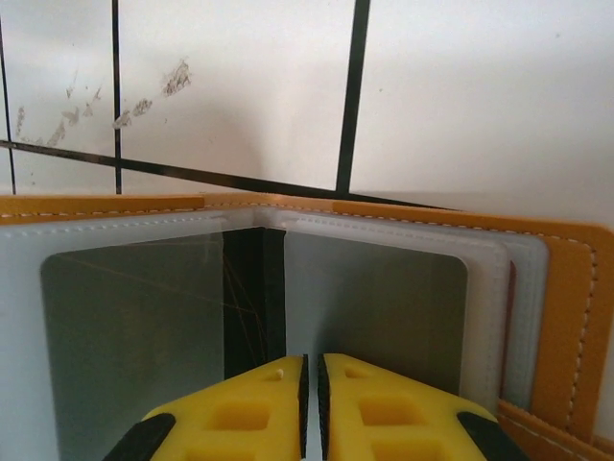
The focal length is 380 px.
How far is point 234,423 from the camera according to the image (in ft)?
0.228

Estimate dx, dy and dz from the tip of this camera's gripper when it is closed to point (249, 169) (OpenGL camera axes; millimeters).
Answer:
(-19, 54, -20)

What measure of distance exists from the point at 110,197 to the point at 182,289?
0.025 metres

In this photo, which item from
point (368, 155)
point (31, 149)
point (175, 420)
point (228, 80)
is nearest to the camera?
point (175, 420)

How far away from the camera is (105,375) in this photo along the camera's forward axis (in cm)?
7.0

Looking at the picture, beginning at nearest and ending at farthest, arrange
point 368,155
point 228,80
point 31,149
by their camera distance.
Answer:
1. point 368,155
2. point 228,80
3. point 31,149

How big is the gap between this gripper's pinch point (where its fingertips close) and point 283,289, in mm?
22

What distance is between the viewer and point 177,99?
125 millimetres

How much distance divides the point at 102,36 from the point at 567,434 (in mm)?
182

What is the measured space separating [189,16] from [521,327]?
12.3cm

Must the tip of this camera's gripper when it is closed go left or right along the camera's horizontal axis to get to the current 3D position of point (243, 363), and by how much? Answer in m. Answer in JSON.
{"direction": "left", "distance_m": 0.019}

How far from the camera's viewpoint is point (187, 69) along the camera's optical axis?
12.1 centimetres

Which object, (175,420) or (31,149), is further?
(31,149)

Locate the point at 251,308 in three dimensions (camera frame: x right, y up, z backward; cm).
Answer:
(-1.5, -2.0, -10.4)

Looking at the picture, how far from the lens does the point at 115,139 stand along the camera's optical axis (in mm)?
147

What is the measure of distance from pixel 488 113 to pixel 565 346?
0.150ft

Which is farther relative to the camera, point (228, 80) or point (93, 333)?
point (228, 80)

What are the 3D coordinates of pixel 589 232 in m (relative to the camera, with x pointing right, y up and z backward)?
(0.046, 0.000, -0.061)

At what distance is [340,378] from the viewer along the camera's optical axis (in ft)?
0.246

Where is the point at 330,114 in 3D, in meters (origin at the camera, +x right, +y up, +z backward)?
(0.006, 0.030, -0.096)

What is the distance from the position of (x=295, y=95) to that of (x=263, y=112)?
12mm

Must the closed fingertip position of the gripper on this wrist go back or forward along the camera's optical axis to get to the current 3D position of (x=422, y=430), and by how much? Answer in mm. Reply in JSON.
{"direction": "back", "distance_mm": 35}

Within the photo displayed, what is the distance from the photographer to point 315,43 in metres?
0.095

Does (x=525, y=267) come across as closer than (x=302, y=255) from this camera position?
Yes

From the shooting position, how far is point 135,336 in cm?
7.5

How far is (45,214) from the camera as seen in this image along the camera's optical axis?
70mm

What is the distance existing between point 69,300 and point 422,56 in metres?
0.084
